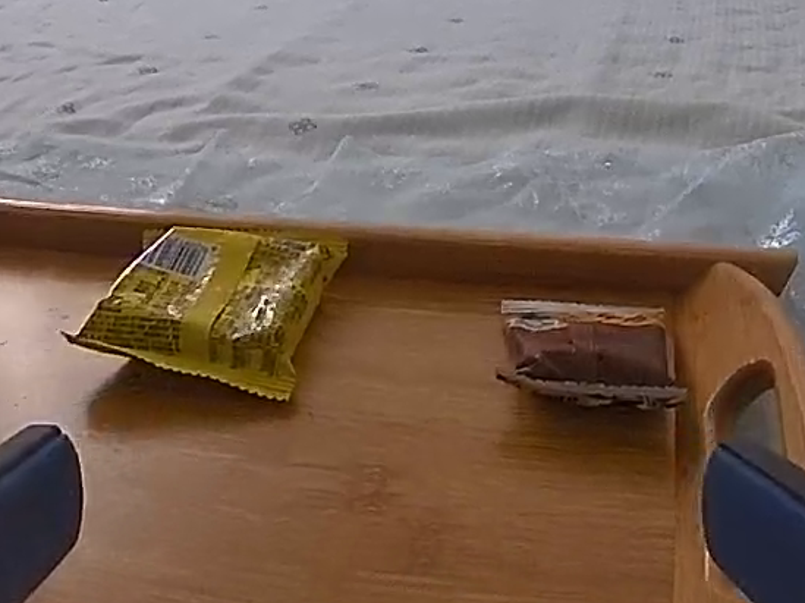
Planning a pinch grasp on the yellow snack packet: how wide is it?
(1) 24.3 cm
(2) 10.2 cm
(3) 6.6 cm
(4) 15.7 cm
3
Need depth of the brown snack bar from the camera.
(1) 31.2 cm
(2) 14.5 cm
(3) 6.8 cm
1
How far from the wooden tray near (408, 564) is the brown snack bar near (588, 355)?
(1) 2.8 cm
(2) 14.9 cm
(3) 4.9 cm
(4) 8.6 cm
4
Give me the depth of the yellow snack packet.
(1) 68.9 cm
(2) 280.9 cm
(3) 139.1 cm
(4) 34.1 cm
4
